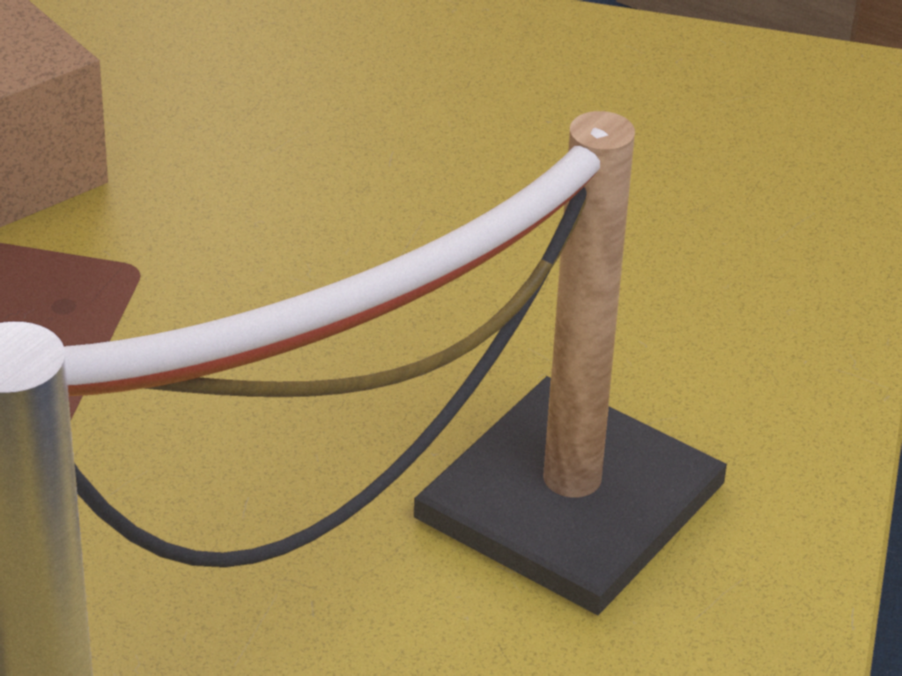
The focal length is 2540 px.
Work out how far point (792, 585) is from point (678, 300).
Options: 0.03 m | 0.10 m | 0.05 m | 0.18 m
0.18 m
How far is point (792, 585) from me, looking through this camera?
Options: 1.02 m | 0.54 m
1.02 m
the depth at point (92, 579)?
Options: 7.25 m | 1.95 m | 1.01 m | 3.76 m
1.01 m
